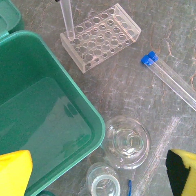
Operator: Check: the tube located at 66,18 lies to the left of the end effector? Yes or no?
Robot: yes
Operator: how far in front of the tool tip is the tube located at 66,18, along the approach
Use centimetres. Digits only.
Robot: 20.6
